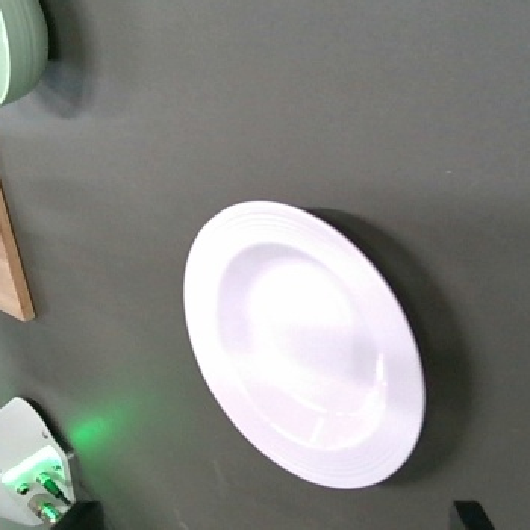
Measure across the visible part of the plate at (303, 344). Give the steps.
True span ≈ 21.6 cm
Edge pixels: (224, 209), (383, 481)
Span in pixels = sqrt((383 - 224)^2 + (481 - 209)^2) = 315 px
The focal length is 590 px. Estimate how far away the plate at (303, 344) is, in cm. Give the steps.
Depth = focal length * true span / span in pixels = 590 * 21.6 / 315 = 40.5 cm
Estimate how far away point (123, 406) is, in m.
0.698
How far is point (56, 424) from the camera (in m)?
0.865
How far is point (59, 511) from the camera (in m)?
0.882
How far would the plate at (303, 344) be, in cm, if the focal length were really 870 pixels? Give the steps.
Depth = focal length * true span / span in pixels = 870 * 21.6 / 315 = 59.7 cm
